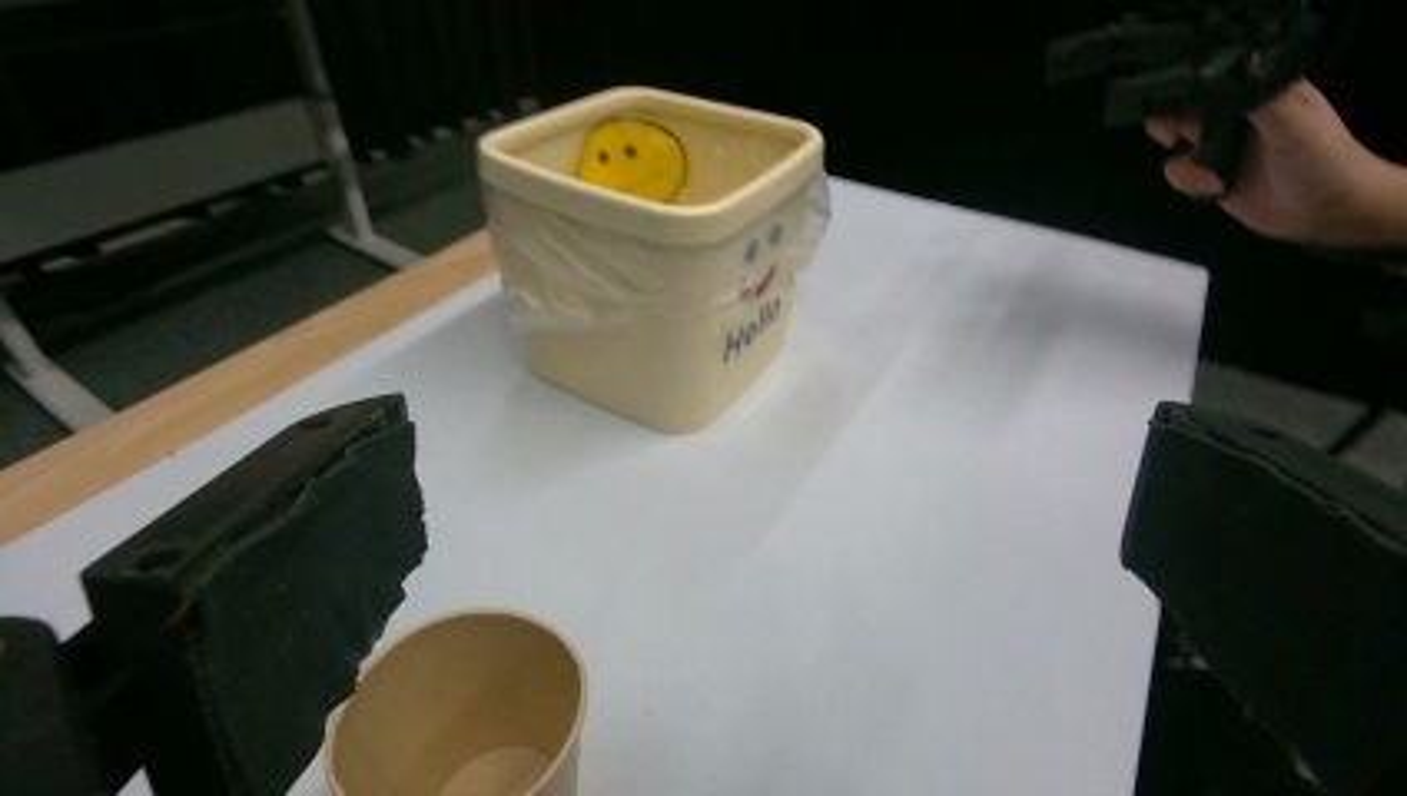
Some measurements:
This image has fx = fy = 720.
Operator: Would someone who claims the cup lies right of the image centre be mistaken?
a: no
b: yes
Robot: b
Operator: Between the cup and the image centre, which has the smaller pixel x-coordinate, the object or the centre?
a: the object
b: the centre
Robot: a
